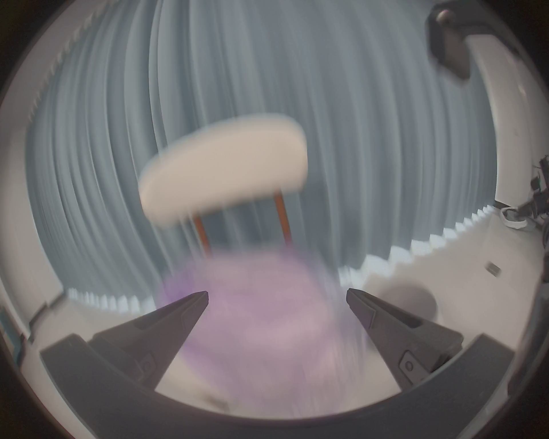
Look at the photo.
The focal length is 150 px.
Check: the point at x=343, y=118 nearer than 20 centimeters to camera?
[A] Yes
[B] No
B
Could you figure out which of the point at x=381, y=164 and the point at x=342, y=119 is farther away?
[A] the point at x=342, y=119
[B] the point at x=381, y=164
B
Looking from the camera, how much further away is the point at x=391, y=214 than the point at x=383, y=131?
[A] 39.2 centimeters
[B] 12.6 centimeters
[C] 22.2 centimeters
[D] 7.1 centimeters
B
